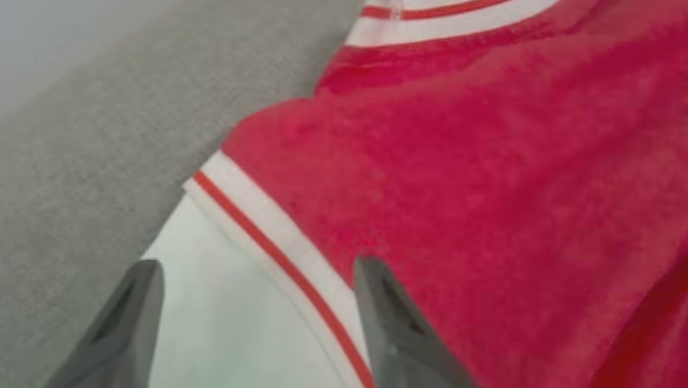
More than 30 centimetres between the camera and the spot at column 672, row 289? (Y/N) N.
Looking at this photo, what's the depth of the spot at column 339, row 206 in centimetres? The spot at column 339, row 206 sits about 17.2 centimetres away.
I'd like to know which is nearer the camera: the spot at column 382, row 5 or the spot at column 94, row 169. The closer one is the spot at column 94, row 169.
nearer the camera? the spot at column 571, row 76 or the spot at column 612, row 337 Should be the spot at column 612, row 337.
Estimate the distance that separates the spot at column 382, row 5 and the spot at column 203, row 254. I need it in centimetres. Around 14.0 centimetres.
